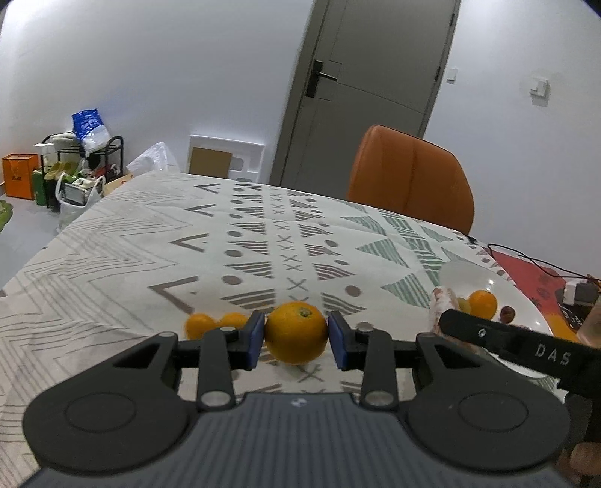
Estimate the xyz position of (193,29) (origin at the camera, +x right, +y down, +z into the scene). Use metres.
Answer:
(-0.597, -1.261, 1.132)

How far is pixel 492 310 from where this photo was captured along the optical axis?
0.914 feet

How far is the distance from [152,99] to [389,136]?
4.625 ft

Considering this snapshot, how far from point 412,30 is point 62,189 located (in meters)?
2.29

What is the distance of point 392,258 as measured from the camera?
373 mm

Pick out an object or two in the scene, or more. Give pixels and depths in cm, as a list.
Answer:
- grey door (368, 89): 142.4 cm
- tabletop (150, 243): 27.5 cm
- orange chair (411, 179): 78.6 cm

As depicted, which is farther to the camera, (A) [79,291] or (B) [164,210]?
(B) [164,210]

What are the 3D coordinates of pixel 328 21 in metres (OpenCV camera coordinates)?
(0.172, -1.301, 1.179)

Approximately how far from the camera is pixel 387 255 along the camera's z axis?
37.7 centimetres

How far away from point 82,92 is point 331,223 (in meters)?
1.93

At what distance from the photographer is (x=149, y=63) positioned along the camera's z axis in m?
1.20

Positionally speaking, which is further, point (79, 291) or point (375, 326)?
point (375, 326)

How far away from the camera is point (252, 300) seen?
0.794 feet

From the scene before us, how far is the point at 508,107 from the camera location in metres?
0.87

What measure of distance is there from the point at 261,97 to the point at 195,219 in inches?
53.90

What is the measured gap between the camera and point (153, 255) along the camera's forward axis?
0.850 feet

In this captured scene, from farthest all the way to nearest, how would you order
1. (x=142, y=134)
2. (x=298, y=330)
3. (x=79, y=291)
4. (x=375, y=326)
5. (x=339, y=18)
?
(x=142, y=134)
(x=339, y=18)
(x=375, y=326)
(x=79, y=291)
(x=298, y=330)

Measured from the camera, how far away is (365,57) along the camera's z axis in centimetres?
131.1
